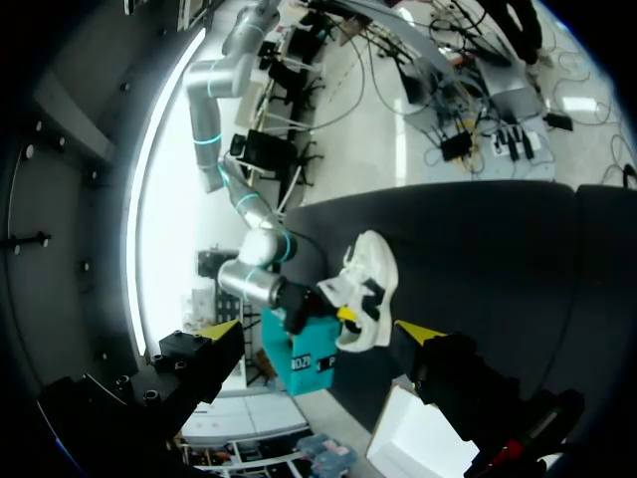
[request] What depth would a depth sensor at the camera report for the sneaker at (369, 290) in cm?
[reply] 45.4 cm
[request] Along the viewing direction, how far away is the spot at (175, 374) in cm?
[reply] 6.0 cm
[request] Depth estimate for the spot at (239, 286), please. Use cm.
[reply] 51.2 cm
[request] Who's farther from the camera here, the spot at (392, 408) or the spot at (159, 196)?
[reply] the spot at (159, 196)
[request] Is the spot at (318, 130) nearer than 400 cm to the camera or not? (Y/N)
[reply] Y
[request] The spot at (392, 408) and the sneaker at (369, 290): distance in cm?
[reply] 26.7 cm
